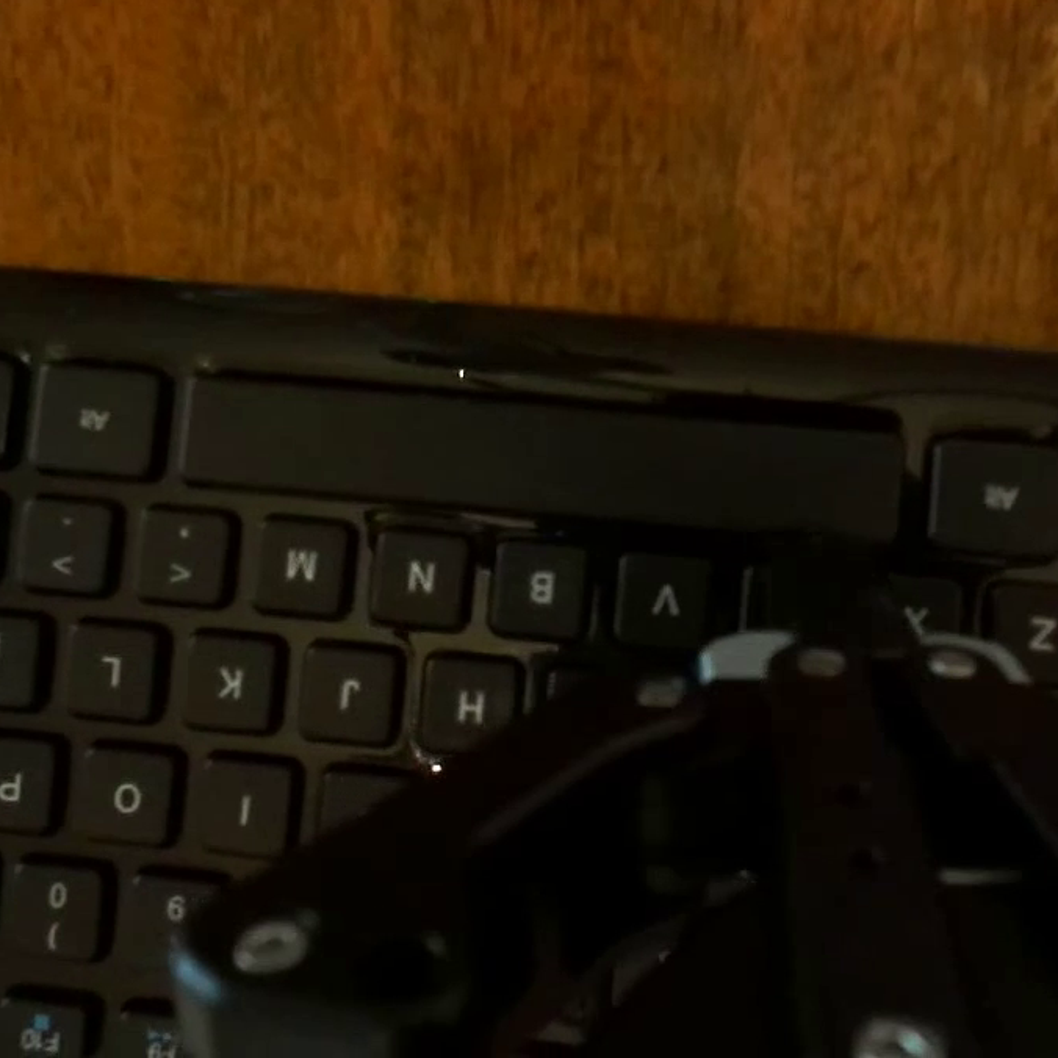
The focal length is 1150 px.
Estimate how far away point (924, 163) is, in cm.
18.8
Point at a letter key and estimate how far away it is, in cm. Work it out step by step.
Location: (229, 683)
Opposite edges: (227, 729), (234, 637)
Apparent size = sqrt((234 - 227)**2 + (729 - 637)**2) = 92 px
True size ~ 1.4 cm
Distance from the camera = focal length * true size / apparent size = 1150 * 1.4 / 92 = 17.5 cm
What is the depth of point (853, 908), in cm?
8.3
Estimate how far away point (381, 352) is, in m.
0.181
